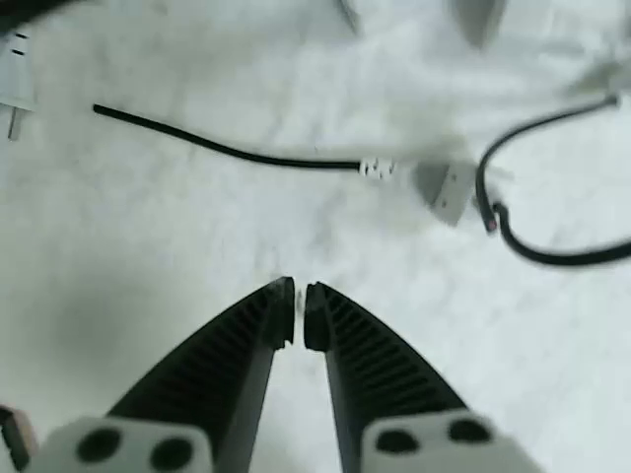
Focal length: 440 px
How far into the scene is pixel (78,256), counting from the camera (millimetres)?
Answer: 226
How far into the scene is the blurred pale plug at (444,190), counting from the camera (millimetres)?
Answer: 208
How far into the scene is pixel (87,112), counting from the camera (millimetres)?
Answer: 211
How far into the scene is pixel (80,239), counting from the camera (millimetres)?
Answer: 224
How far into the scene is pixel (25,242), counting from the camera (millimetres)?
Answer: 225
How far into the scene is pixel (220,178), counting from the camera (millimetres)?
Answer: 217
